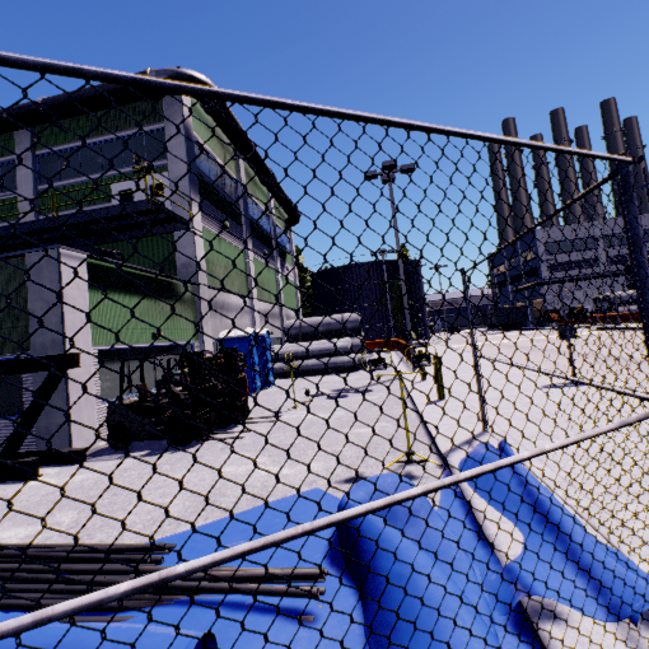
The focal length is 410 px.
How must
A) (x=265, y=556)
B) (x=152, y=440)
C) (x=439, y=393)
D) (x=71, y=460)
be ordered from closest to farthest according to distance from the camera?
1. (x=265, y=556)
2. (x=71, y=460)
3. (x=152, y=440)
4. (x=439, y=393)

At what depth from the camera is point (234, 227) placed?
23.8 m

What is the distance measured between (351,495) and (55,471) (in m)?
7.36

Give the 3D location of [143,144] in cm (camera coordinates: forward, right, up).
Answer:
(1812, -852, 845)

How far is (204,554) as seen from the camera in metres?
4.41

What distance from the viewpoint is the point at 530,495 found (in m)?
4.57

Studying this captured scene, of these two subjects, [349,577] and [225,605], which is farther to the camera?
[349,577]

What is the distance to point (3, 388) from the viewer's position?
32.5ft

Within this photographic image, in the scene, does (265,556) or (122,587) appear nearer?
(122,587)

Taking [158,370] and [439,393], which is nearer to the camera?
[439,393]

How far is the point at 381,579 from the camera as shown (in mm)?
3180

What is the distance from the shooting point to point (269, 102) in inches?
59.5

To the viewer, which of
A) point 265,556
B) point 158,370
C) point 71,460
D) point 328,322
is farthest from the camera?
point 328,322

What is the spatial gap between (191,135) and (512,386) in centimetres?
1680

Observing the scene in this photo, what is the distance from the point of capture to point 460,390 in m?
13.0

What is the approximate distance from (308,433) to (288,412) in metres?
3.05

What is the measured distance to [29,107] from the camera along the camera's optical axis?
1695cm

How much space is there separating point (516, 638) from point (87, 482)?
7296 mm

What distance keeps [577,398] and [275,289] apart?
24.9 metres

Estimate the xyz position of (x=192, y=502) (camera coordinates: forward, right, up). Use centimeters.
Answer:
(606, -198, -263)

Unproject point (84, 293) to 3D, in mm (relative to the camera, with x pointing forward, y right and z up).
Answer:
(10163, -6281, 823)

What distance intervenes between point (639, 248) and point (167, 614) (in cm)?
435

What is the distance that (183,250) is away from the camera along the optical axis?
1743cm
